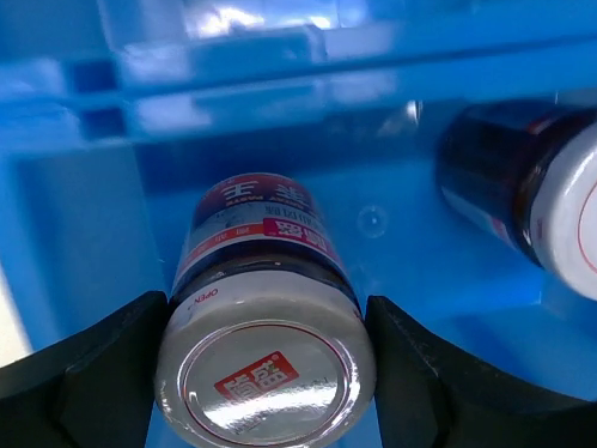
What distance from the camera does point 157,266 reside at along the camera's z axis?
0.231 meters

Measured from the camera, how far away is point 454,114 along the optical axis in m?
0.230

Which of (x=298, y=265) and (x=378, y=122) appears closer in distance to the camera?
(x=298, y=265)

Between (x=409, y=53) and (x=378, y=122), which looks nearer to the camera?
(x=409, y=53)

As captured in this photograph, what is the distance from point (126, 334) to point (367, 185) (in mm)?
155

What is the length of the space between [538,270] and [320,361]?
197 mm

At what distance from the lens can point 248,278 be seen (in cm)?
11.4

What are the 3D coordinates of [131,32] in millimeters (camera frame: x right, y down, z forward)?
(-72, -82, 204)

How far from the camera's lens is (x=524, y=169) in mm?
165

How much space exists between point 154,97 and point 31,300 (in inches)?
2.56

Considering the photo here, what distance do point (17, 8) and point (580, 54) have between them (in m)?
0.151

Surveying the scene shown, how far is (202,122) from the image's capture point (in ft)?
0.386

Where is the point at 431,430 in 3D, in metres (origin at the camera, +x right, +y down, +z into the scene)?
(0.024, 0.037, 0.082)

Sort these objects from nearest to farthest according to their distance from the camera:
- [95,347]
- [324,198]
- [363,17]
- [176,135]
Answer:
[95,347] < [176,135] < [363,17] < [324,198]

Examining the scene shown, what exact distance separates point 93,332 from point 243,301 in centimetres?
3.5

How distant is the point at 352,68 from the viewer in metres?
0.119

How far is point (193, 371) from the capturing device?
0.110 metres

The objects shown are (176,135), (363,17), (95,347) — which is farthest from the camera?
(363,17)

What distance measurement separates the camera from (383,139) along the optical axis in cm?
23.1

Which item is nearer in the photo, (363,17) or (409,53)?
(409,53)

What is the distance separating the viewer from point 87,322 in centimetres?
14.9

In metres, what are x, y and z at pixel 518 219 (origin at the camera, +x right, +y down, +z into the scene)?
(0.077, -0.001, 0.168)

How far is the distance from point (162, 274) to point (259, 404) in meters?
0.137
